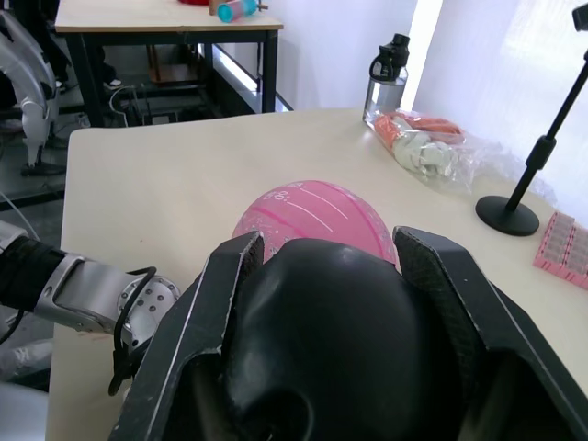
Which object has the greater depth, the surface at column 467, row 138 or the surface at column 59, row 325?
a: the surface at column 467, row 138 b: the surface at column 59, row 325
-> a
depth of the surface at column 313, row 224
a: 19.7 cm b: 31.6 cm
-> b
Range to the surface at column 542, row 28?
a: 109.5 cm b: 68.9 cm
-> b
